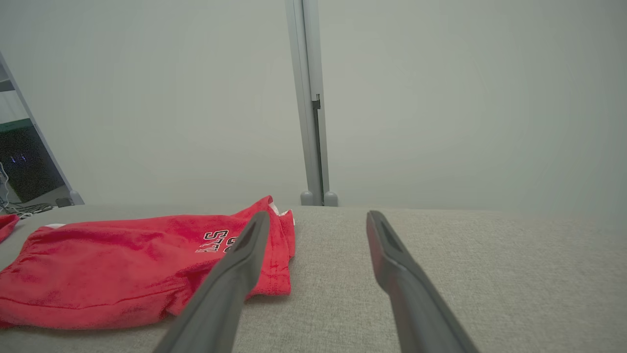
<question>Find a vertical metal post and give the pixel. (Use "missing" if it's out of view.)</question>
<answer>(307, 103)</answer>
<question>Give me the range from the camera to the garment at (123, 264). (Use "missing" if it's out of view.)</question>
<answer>20cm</answer>
